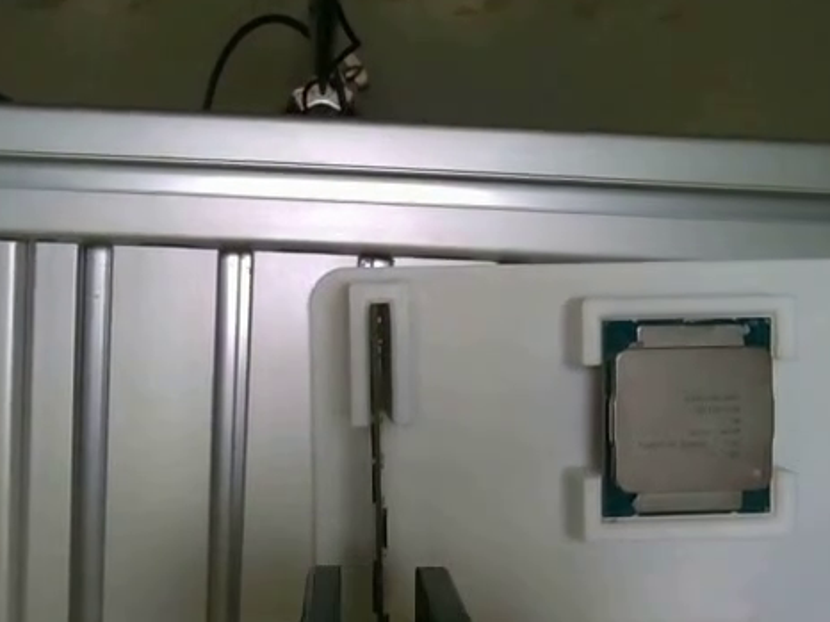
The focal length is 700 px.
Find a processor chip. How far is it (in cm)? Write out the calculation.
Location: (688, 380)
Opposite edges: (689, 321), (689, 512)
Size in the image = 512 - 321 = 191 px
Physical size ≈ 5.0 cm
Depth = focal length * physical size / size in the image = 700 * 5.0 / 191 = 18.3 cm
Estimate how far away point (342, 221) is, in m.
0.199
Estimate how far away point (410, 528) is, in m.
0.194
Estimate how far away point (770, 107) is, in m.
1.076
